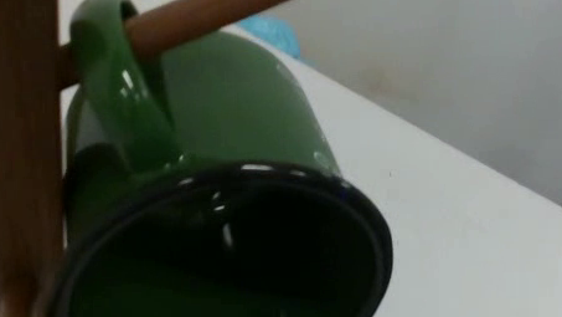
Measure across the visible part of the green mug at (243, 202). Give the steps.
True size ≈ 8.3 cm
Opposite edges: (65, 189), (379, 212)
Size in pixels = √((379 − 65)² + (212 − 189)²) = 315 px
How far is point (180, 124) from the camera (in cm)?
18.3
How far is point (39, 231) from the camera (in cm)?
20.6
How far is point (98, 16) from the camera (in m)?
0.175
